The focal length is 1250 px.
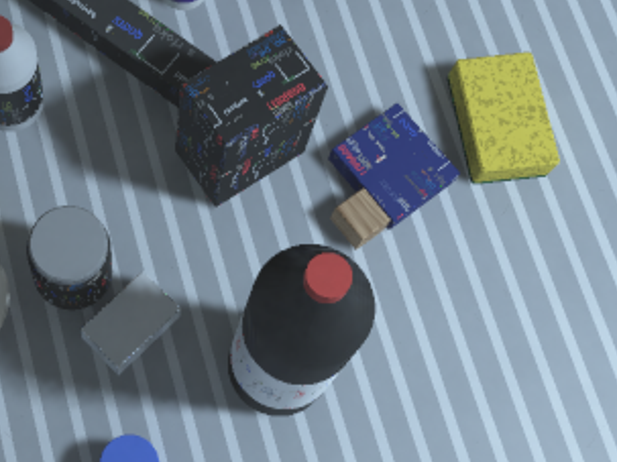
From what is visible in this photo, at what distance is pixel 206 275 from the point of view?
1.141m

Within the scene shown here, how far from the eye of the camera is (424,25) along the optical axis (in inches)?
48.96

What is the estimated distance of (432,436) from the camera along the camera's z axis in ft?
3.698

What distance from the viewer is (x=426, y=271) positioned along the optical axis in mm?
1170
